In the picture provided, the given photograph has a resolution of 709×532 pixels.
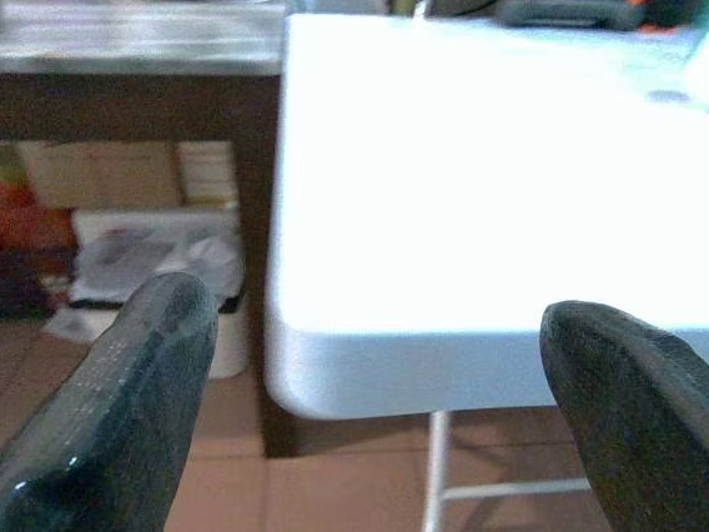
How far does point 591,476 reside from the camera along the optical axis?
85mm

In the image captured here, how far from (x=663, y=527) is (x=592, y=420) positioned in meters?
0.020

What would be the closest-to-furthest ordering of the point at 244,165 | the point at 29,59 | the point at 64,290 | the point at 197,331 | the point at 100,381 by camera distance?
1. the point at 100,381
2. the point at 197,331
3. the point at 29,59
4. the point at 244,165
5. the point at 64,290

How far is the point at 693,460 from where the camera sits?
0.201ft

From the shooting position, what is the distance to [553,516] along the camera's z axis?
86.3 cm

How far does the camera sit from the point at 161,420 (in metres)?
0.071

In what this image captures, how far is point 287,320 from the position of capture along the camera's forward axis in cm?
16.8

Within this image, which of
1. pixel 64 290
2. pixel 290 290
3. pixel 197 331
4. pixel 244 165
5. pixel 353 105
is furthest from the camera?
pixel 64 290

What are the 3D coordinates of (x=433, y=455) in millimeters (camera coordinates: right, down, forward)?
(116, 279, 742)

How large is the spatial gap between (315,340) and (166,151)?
997mm

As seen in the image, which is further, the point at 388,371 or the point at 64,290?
the point at 64,290

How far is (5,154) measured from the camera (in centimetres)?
106.2

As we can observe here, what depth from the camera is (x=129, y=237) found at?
3.496 feet

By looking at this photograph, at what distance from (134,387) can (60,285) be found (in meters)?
1.305

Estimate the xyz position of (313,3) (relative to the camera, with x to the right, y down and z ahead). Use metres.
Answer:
(-0.091, -0.588, 1.144)

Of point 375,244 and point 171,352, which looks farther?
point 375,244

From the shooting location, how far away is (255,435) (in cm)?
97.9

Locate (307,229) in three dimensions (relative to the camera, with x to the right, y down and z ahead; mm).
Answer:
(-18, -14, 192)

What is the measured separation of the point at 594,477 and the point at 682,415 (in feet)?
0.085

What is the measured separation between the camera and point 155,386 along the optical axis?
69 mm

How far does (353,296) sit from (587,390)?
8.6 cm

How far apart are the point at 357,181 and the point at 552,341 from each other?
0.154 meters

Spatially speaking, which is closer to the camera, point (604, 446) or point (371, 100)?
point (604, 446)
